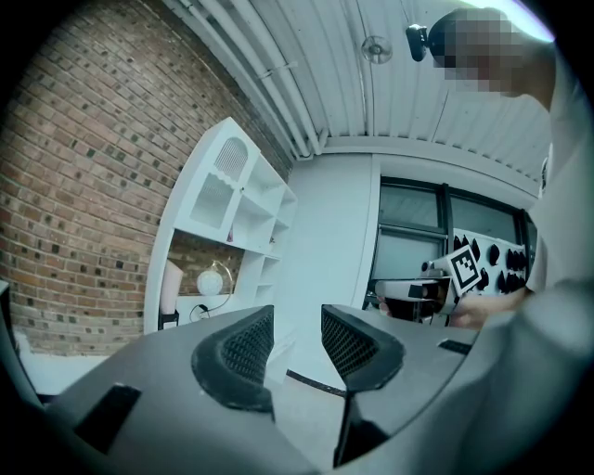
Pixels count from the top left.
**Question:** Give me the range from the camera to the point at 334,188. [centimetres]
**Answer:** About 157.5cm.

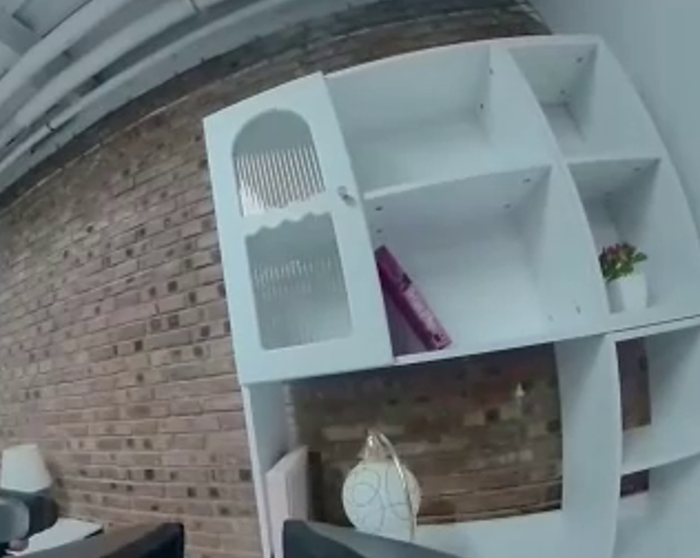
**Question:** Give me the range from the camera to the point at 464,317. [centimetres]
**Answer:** About 87.0cm.

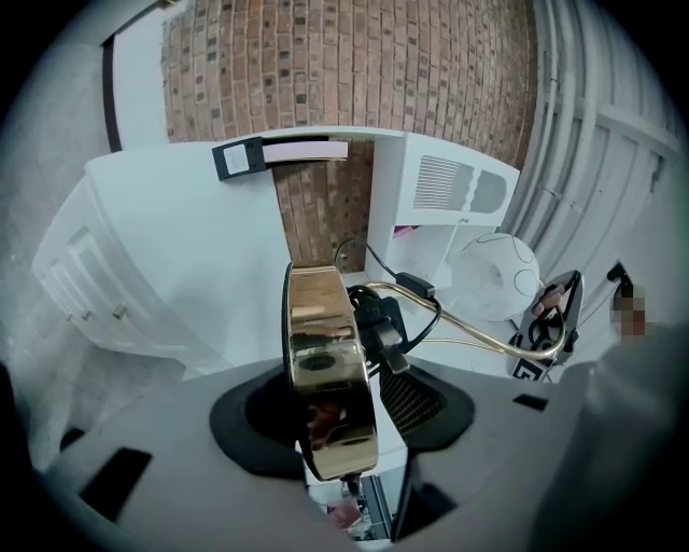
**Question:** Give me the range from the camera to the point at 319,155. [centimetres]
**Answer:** About 35.3cm.

